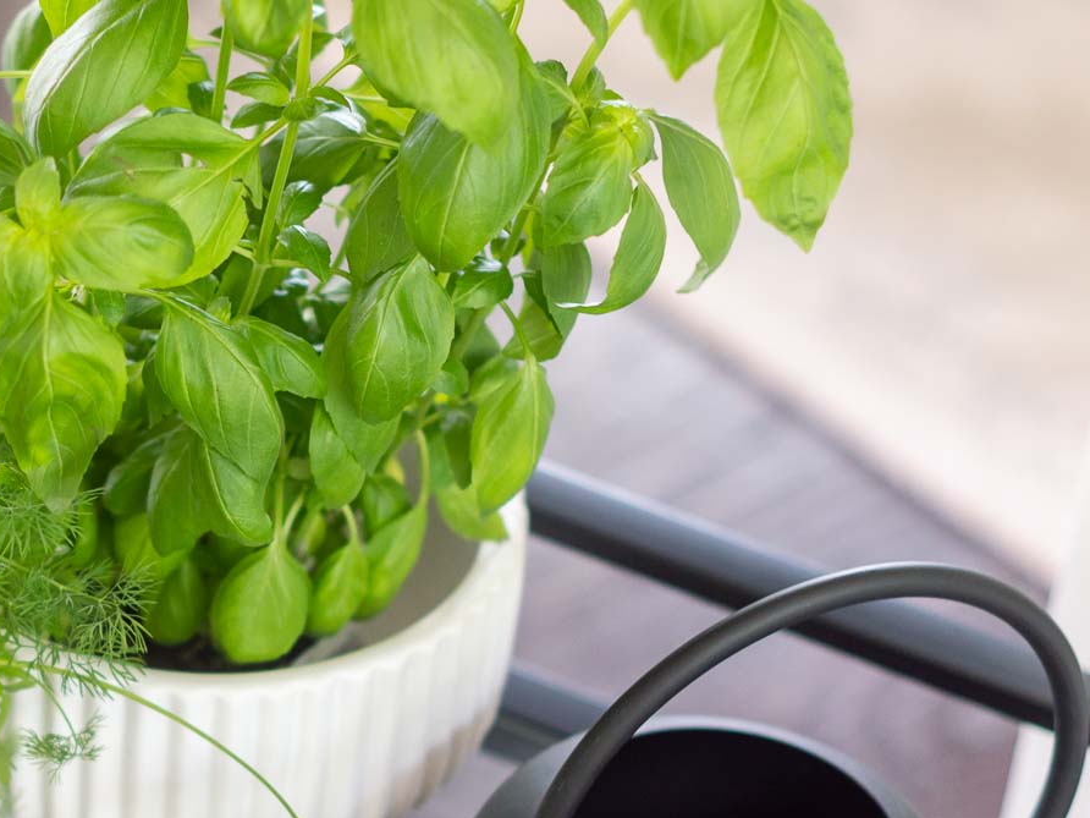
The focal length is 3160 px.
Input: 2 centimeters wide hole, the basil leaf near (471, 177) pass or not
Yes or no?
Output: No.
Input: Any idea how far the basil leaf near (471, 177) is from the white ceramic pot near (292, 733)? (in centimeters)
Output: Roughly 19.6 centimeters in a straight line.
Input: Find the depth of the basil leaf near (471, 177). (in centimeters)
Output: Close to 73.7 centimeters.
